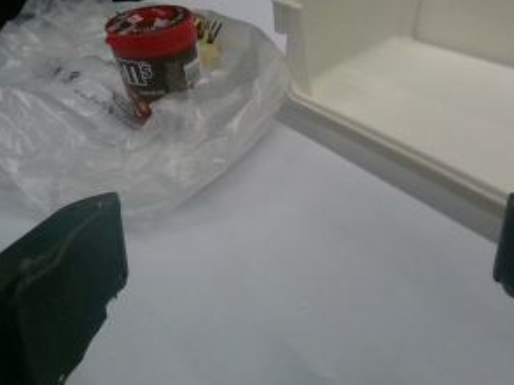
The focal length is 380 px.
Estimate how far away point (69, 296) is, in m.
0.066
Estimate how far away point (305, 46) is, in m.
0.275
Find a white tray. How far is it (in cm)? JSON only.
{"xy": [476, 72], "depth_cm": 33.7}
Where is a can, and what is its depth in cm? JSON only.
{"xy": [151, 32], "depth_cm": 25.8}
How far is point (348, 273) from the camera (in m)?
0.198
